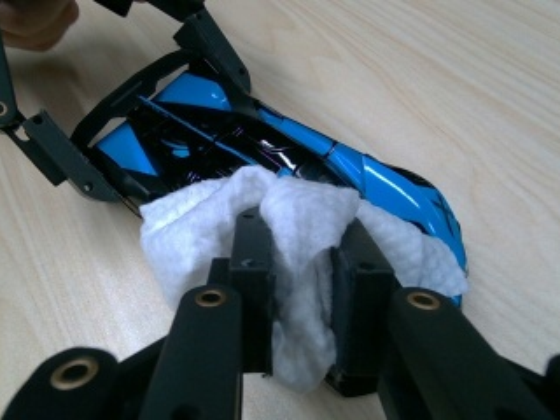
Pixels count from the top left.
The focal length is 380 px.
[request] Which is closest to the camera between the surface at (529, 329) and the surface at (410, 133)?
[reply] the surface at (529, 329)
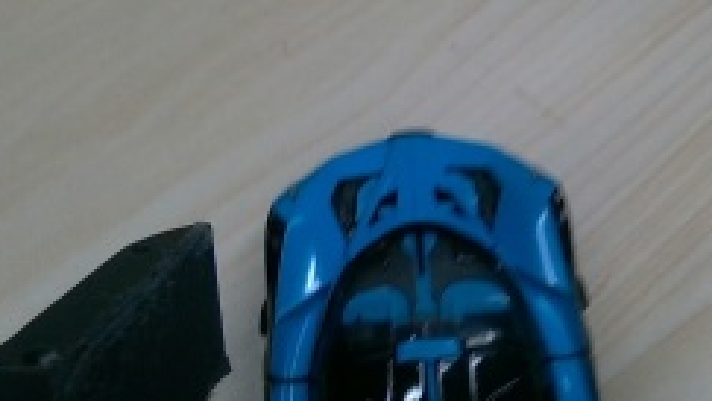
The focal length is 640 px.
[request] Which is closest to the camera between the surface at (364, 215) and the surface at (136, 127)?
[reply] the surface at (364, 215)
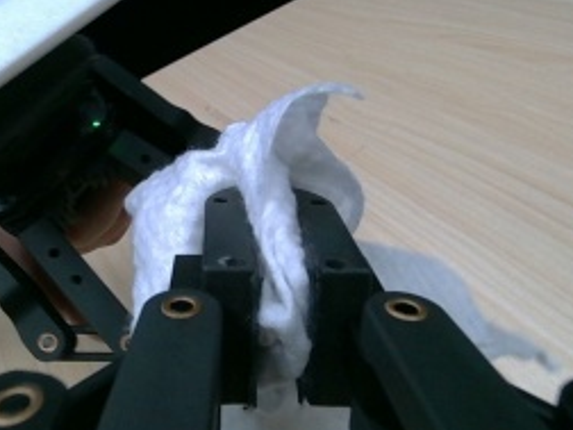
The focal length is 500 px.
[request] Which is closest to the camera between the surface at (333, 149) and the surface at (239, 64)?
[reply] the surface at (333, 149)
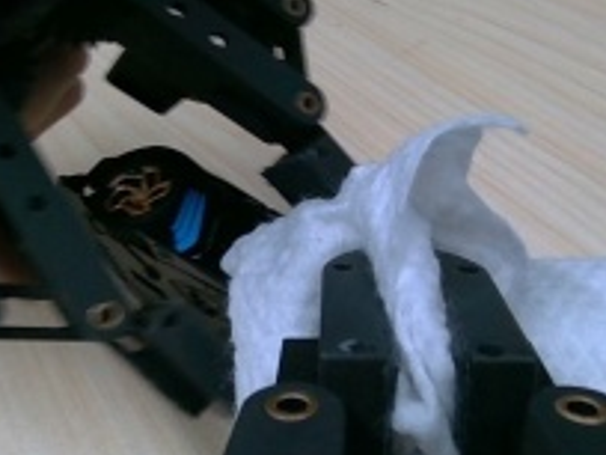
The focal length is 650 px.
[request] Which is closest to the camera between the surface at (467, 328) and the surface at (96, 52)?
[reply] the surface at (467, 328)
